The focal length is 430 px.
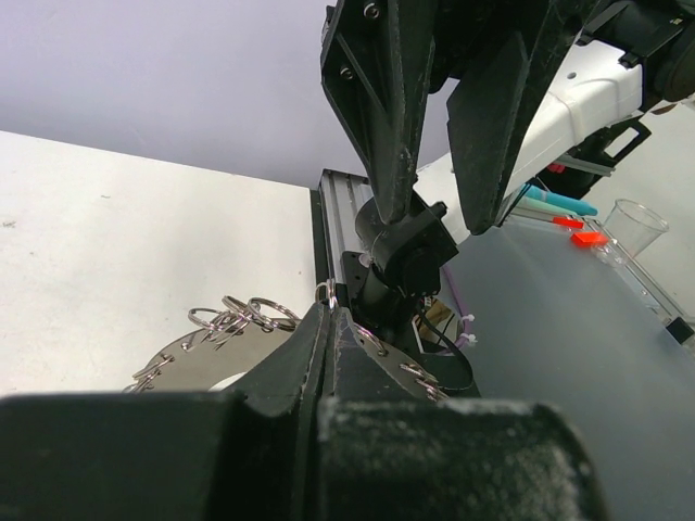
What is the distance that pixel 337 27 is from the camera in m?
0.165

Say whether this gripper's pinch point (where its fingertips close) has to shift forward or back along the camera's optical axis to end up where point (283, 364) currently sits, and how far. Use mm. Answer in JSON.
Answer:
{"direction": "back", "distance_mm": 57}

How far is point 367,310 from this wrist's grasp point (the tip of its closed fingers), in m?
0.293

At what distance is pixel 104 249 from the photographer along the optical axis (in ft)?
1.425

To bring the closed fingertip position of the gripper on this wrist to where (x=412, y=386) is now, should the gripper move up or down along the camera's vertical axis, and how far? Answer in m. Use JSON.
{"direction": "down", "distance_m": 0.094}

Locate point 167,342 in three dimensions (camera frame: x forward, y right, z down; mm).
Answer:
(372, -155, 67)

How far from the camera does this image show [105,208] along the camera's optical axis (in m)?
0.482

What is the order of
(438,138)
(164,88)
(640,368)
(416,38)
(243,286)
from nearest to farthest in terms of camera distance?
(416,38), (243,286), (640,368), (164,88), (438,138)

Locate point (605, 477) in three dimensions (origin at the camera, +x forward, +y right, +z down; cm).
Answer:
(39.3, 24.2, 19.7)

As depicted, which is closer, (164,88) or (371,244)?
(371,244)

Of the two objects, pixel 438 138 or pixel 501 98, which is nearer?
pixel 501 98

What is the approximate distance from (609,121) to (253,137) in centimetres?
46.0

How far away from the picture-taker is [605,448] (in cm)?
41.8

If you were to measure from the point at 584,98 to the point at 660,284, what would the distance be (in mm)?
540

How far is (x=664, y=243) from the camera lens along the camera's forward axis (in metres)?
1.948

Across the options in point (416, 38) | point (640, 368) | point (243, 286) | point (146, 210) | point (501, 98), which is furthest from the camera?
point (640, 368)

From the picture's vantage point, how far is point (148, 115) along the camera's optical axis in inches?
23.41

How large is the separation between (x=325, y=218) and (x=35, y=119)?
1.380 feet

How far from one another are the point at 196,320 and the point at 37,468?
0.363 m

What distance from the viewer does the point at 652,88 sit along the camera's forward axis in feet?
1.100

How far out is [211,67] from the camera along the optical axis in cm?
56.5

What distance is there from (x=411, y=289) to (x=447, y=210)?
77 millimetres

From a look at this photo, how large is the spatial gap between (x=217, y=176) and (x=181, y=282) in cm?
21.9

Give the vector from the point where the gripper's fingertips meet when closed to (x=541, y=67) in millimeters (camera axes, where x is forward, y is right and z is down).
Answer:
(5, 76, -89)

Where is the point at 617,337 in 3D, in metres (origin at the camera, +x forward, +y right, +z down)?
(0.573, 0.369, 0.097)

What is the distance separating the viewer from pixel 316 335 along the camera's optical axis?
112 millimetres

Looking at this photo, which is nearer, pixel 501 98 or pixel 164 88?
pixel 501 98
